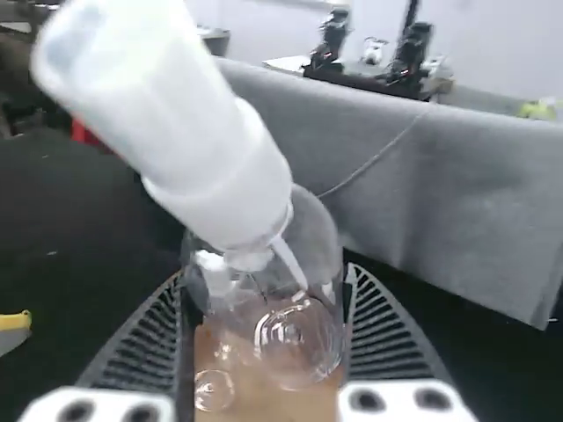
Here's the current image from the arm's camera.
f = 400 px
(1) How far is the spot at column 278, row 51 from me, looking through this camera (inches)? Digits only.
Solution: 79.4
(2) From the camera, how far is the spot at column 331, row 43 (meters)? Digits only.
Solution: 1.257
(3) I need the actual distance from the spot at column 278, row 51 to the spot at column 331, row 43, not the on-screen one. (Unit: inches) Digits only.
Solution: 32.4
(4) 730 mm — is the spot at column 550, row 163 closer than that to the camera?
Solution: Yes.
